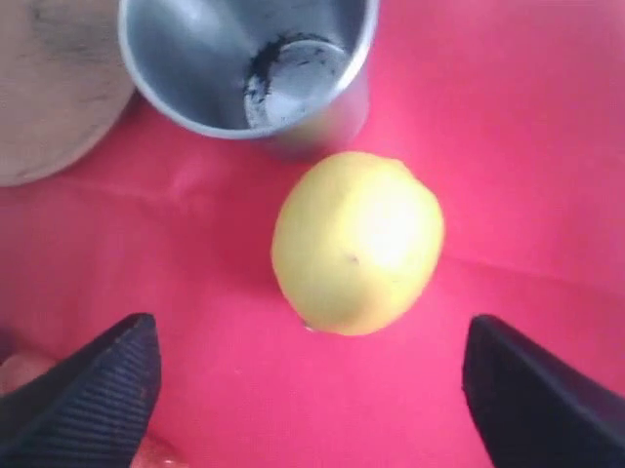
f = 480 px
The cup near (255, 58) or the lemon near (356, 239): which one is farther away from the camera? cup
What's the minimum gripper opening that fits around the lemon near (356, 239)? (Unit: metres) Digits only. 0.060
How far apart, point to point, are the lemon near (356, 239) and the cup near (255, 58)? (Unit: metres) Digits only. 0.111
